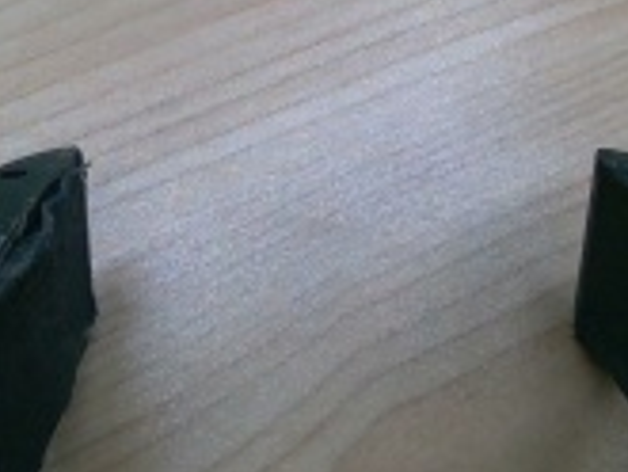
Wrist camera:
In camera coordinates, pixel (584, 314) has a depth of 10.7 centimetres.
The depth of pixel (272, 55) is 12.6 centimetres.
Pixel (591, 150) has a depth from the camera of 12.2 centimetres.
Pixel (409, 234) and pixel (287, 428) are 3.1 centimetres apart.
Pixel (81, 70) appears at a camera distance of 12.3 centimetres.
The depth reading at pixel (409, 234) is 11.5 centimetres.
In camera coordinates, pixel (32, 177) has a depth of 8.3 centimetres.
